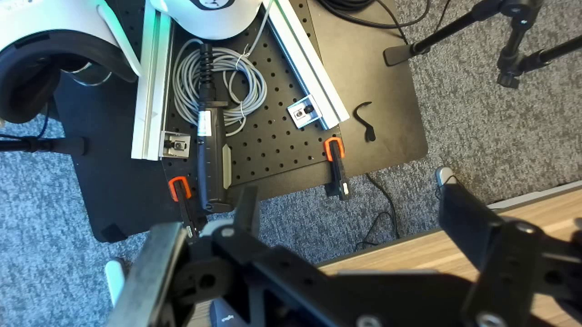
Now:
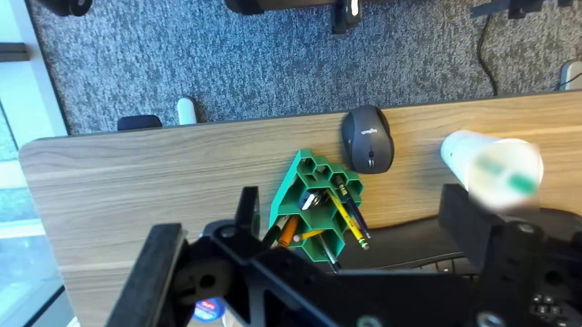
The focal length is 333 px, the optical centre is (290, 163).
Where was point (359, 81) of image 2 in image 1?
[274, 215]
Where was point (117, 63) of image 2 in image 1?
[43, 240]
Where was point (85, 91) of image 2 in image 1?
[10, 272]
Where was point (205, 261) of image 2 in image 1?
on the gripper
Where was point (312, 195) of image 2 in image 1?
out of view
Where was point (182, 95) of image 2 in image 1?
[110, 257]
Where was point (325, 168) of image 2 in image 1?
out of view
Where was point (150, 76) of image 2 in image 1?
[76, 245]
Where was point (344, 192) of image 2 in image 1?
out of view
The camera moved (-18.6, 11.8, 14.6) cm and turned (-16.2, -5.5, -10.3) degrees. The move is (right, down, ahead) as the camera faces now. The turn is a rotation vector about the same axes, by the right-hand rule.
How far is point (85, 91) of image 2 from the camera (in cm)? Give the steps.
Same point in image 1: (10, 272)
Lens distortion: small
With the camera's turn undone = (10, 272) rotated by (16.2, 5.5, 10.3) degrees = (62, 127)
Parallax in y = 127 − 91 = 36 px
Pixels from centre = 127 − 163 = -36 px
Depth = (focal length × move down − pixels from centre × move ahead) / parallax = (333 × 11.8 − (-36) × 14.6) / 36 = (3929.4 − (-525.6)) / 36 = 4455 / 36 = 123.8 cm
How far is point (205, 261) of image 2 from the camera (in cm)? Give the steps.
Same point in image 1: it moves with the camera, so can't triangulate
Estimated depth ≈ 11.1 cm
